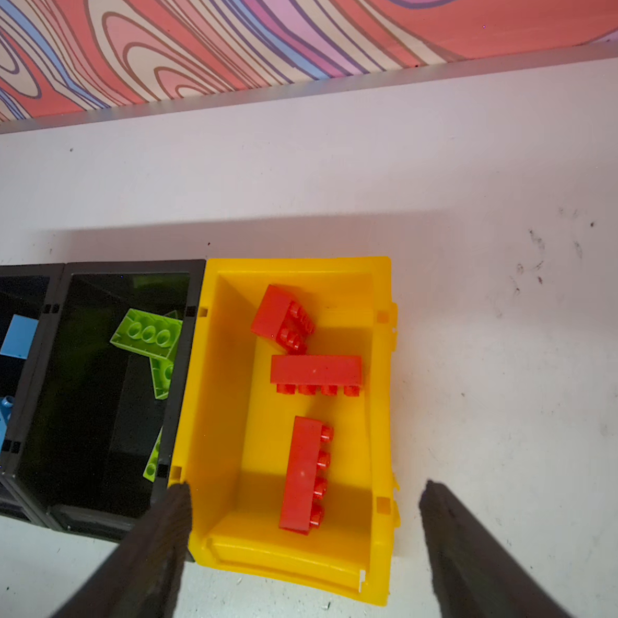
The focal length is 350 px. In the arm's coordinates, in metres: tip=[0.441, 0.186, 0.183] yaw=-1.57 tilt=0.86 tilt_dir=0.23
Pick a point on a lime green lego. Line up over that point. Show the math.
Lime green lego: pixel (149, 334)
Going straight down, the gripper lands at: (359, 466)
Gap right in the image ≈ -0.155 m
Gap up in the image ≈ 0.091 m
Image right, in the arm's axes = (cos(yaw), sin(yaw)) = (cos(-1.57), sin(-1.57)) = (0.001, -1.000)
Image up, in the arm's axes = (-sin(yaw), cos(yaw)) = (1.000, 0.001)
Move = gap right × image right + gap up × image up = -0.155 × (0.001, -1.000) + 0.091 × (1.000, 0.001) = (0.091, 0.155) m
New position = tip + move = (0.441, 0.186) + (0.091, 0.155) = (0.532, 0.341) m
Length of the move = √(0.091² + 0.155²) = 0.180 m
Lined up already (within 0.02 m)? 0.180 ≥ 0.02, so no
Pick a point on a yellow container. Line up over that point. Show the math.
Yellow container: pixel (235, 423)
Going straight down, the gripper lands at: (359, 466)
Gap right in the image ≈ -0.085 m
Gap up in the image ≈ 0.027 m
Image right, in the arm's axes = (cos(yaw), sin(yaw)) = (cos(-1.57), sin(-1.57)) = (0.001, -1.000)
Image up, in the arm's axes = (-sin(yaw), cos(yaw)) = (1.000, 0.001)
Move = gap right × image right + gap up × image up = -0.085 × (0.001, -1.000) + 0.027 × (1.000, 0.001) = (0.027, 0.085) m
New position = tip + move = (0.441, 0.186) + (0.027, 0.085) = (0.468, 0.271) m
Length of the move = √(0.027² + 0.085²) = 0.089 m
Lined up already (within 0.02 m)? 0.089 ≥ 0.02, so no
